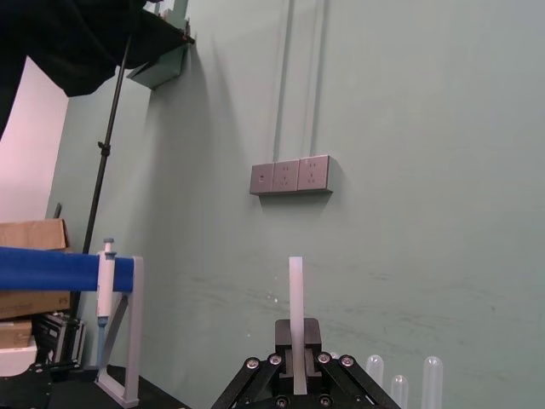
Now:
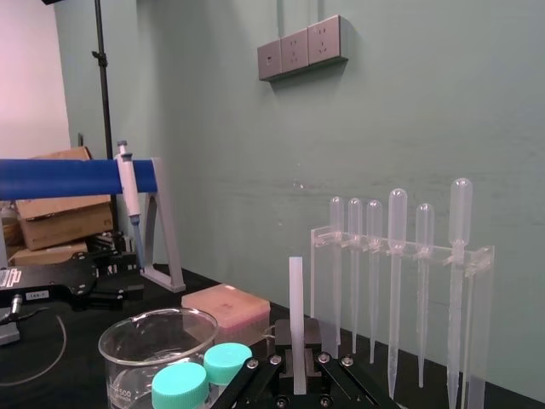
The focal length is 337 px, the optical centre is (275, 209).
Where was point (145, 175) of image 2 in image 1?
[123, 274]
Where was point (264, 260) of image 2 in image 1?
[226, 373]
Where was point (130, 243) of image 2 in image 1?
[83, 328]
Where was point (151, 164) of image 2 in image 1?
[132, 262]
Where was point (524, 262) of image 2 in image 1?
out of view
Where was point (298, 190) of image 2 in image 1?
[272, 303]
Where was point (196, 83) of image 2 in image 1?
[189, 183]
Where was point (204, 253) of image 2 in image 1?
[162, 354]
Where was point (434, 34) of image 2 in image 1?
[408, 187]
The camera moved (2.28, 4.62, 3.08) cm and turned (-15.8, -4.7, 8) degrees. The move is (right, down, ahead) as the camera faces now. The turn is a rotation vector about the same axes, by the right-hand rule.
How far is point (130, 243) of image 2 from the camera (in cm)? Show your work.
Match in image 1: (83, 328)
Lens distortion: small
Without the rotation = (83, 328) rotated by (15.8, 4.7, -8) degrees = (139, 249)
Parallax in x = 139 - 130 = 9 px, too small to triangulate
Estimated depth ~ 169.9 cm
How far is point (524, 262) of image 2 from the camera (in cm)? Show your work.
Match in image 1: out of view, so can't triangulate
Estimated depth ~ 56.1 cm
